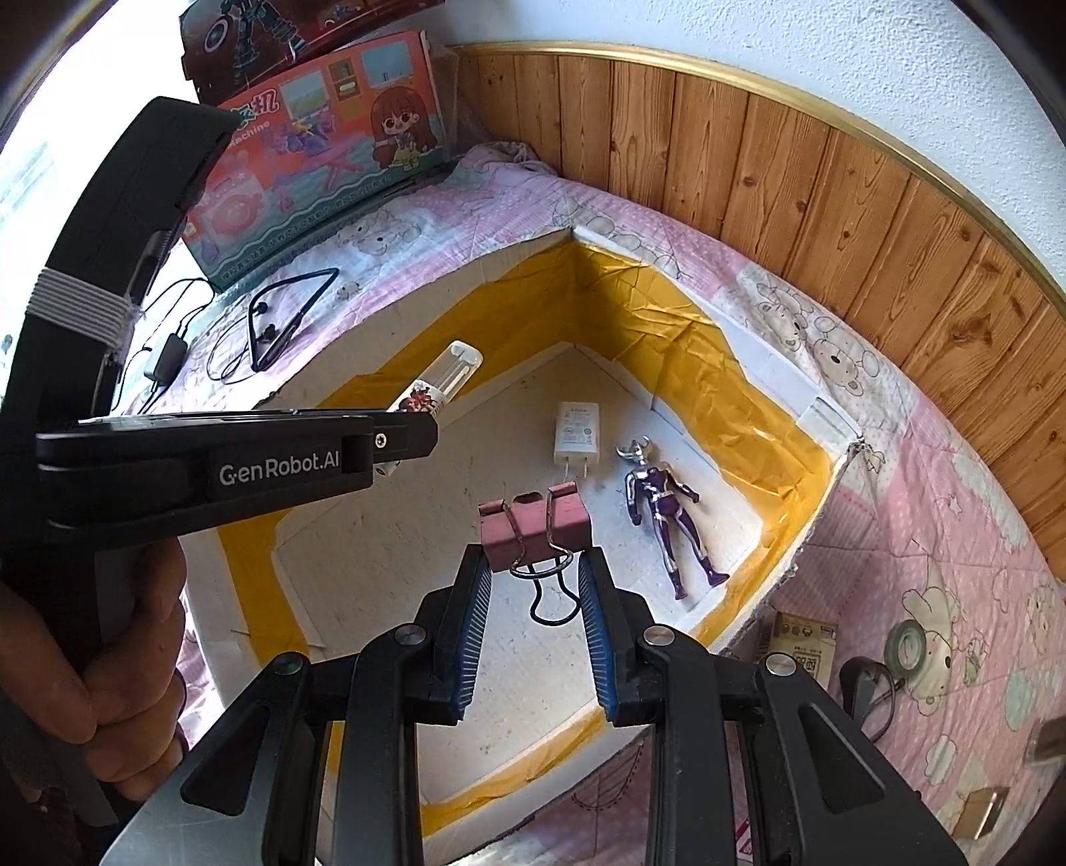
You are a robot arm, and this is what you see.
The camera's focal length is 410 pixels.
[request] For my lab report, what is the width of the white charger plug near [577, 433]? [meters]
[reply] 0.030 m
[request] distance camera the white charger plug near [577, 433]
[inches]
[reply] 10.9 in
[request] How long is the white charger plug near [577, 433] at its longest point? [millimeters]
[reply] 46 mm
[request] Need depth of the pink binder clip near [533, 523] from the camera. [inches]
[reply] 4.7 in
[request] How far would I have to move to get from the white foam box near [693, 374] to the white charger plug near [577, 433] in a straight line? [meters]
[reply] 0.088 m
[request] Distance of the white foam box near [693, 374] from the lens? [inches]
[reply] 9.6 in
